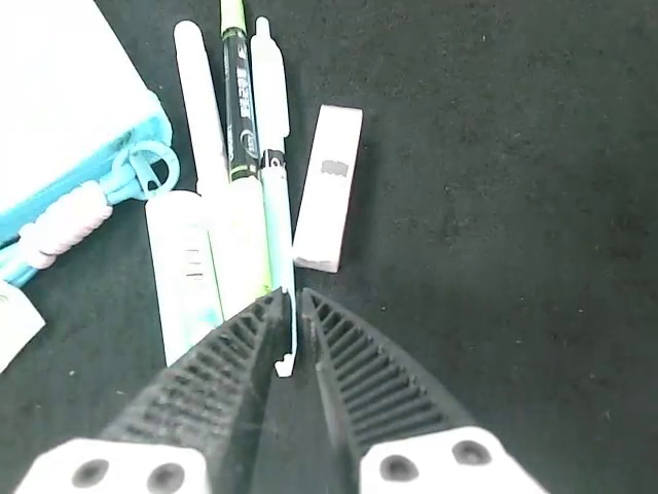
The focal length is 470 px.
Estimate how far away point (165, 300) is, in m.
0.155
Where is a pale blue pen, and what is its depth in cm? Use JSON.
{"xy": [269, 135], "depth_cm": 17.6}
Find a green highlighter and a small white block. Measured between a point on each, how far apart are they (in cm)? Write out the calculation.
Green highlighter: pixel (239, 93), depth ≈ 17.8 cm
Small white block: pixel (329, 185), depth ≈ 16.9 cm
Gap in the image plane ≈ 5.0 cm
Depth gap = 17.8 - 16.9 = 0.9 cm
Distance = sqrt(gap in the image plane^2 + depth gap^2) = sqrt(5.0^2 + 0.9^2) = 5.1 cm
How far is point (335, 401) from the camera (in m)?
0.094
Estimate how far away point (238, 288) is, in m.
0.157
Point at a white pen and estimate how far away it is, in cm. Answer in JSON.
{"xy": [196, 103], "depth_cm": 17.7}
